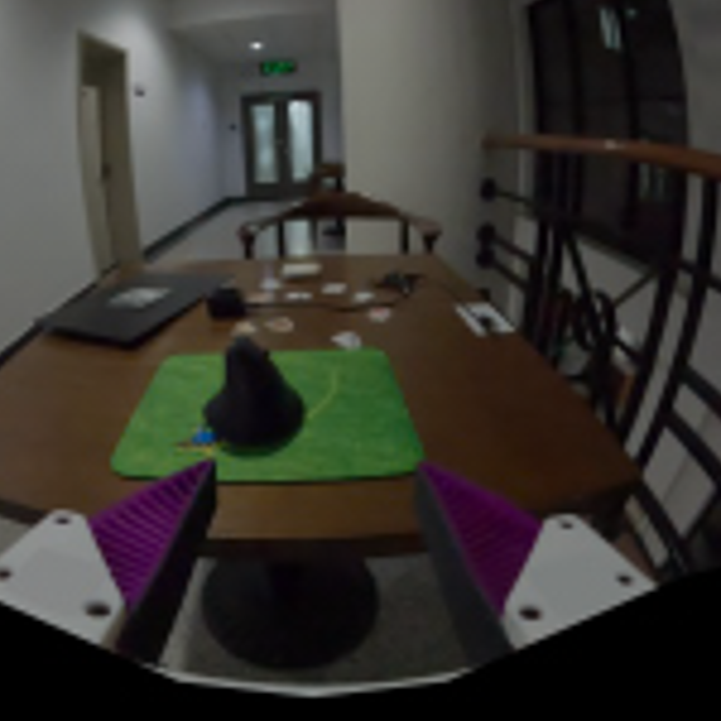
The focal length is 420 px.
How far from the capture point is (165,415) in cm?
36.6

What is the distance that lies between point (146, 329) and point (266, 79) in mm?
6841

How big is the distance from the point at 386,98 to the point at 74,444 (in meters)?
1.682

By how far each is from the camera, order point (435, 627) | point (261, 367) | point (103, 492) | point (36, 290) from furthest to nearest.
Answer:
point (36, 290)
point (435, 627)
point (261, 367)
point (103, 492)

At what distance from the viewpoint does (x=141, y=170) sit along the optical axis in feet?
10.560

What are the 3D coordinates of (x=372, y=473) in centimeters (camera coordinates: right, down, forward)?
(1.0, 8.7, 31.5)

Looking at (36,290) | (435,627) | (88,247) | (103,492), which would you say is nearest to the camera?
(103,492)

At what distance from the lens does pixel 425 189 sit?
1.580 meters

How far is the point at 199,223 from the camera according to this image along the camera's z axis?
16.560 feet

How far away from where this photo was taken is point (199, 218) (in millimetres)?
5115

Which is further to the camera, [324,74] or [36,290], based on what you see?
[324,74]

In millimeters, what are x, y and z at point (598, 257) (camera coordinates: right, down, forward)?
(2714, -1067, 4080)

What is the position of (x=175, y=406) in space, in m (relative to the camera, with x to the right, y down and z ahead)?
(-0.178, 0.048, 0.380)

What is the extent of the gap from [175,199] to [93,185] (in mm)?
1532

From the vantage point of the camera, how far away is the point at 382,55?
4.582 feet

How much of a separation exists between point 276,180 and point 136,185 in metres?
3.561

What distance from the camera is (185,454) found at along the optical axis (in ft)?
1.059

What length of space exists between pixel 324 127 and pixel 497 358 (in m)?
6.749

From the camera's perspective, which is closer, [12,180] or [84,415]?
[84,415]

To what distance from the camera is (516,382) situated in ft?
1.418

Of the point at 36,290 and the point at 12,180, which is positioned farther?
the point at 36,290

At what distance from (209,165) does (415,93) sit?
490.6 cm

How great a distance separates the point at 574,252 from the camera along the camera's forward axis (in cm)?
101.5
